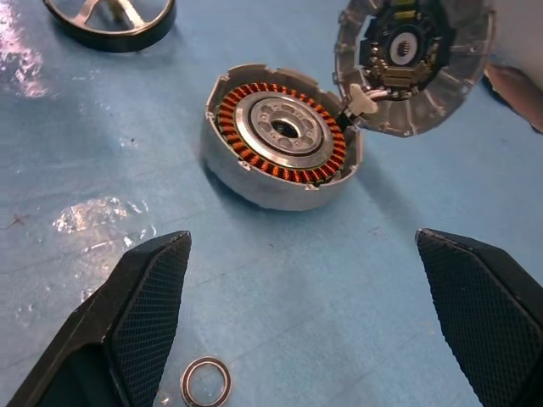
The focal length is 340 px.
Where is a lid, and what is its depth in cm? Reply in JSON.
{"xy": [416, 54], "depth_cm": 17.9}
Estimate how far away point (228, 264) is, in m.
0.172
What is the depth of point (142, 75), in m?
0.221
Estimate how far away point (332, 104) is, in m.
0.222
